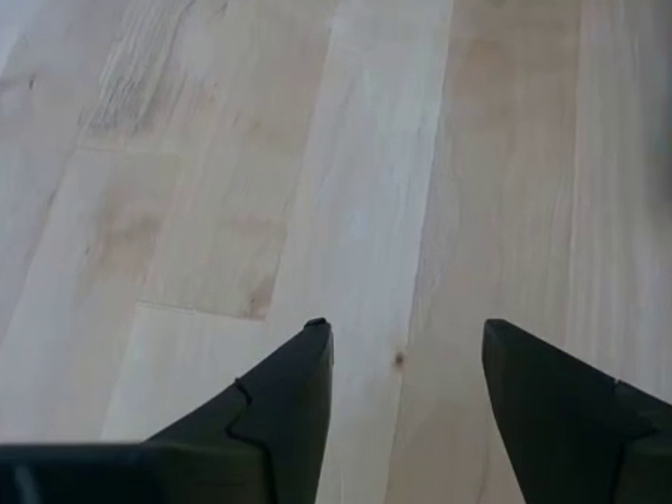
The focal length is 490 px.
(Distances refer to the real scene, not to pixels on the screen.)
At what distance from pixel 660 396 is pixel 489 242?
0.215 ft

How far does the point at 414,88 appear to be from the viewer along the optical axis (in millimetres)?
179

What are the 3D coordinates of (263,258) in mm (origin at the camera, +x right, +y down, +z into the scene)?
(-24, 2, 167)

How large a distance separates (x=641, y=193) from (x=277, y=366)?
13.4cm

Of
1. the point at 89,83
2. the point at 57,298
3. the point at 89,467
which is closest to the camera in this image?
the point at 89,467

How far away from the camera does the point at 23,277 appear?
0.18 meters

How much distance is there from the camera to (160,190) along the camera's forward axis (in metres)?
0.18

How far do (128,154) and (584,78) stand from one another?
0.560ft

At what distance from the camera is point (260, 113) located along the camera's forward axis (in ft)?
0.61

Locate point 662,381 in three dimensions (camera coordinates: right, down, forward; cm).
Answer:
(9.3, 3.7, 13.2)

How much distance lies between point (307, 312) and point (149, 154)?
8.9 centimetres

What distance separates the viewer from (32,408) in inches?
6.48

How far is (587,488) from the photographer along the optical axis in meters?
0.06

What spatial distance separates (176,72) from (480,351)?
0.521 ft

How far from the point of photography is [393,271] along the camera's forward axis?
0.16m

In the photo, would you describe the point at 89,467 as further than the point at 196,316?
No

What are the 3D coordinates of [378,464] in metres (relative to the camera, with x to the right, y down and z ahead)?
(0.012, 0.061, 0.139)

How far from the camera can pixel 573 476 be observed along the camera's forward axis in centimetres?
6.8

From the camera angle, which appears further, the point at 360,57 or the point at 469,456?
the point at 360,57

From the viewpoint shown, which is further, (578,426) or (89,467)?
(578,426)

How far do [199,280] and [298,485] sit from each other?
106mm

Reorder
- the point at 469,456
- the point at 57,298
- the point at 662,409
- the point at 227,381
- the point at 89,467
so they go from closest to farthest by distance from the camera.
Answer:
the point at 89,467
the point at 662,409
the point at 469,456
the point at 227,381
the point at 57,298

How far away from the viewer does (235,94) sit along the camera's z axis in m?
0.19
